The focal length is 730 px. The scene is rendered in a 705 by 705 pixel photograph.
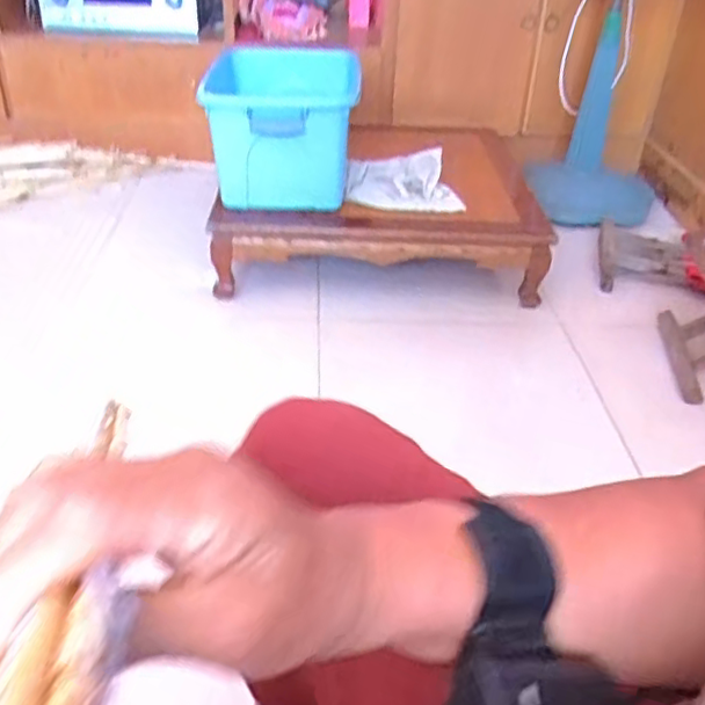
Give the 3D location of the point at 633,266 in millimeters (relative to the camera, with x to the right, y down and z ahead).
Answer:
(632, -194, 1647)

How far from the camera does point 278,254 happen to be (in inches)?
57.92

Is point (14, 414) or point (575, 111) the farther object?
point (575, 111)

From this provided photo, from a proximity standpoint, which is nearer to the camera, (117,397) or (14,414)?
(14,414)

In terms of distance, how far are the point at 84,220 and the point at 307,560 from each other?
182.4cm

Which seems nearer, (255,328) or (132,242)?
(255,328)

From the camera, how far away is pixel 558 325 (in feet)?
4.956

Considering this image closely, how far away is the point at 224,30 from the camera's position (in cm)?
213.0

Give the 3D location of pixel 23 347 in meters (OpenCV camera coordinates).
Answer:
(-0.653, -0.010, 1.454)

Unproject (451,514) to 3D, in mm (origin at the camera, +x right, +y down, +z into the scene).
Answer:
(41, 67, 302)

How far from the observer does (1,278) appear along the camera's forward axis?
1.741 metres

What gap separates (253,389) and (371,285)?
0.324 m

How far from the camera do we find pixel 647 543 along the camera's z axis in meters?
0.304

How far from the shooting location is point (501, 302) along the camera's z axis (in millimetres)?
1507

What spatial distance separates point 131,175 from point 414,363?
3.568 feet

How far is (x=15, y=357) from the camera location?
1.406 metres

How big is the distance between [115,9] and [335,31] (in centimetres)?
74.6

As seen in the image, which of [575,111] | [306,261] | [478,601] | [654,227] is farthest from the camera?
[575,111]

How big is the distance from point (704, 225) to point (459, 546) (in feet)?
5.700

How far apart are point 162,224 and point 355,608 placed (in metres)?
1.744

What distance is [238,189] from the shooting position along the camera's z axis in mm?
1458

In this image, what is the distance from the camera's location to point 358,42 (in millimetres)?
2395

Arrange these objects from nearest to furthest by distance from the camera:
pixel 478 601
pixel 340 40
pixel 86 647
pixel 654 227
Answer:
pixel 86 647 < pixel 478 601 < pixel 654 227 < pixel 340 40
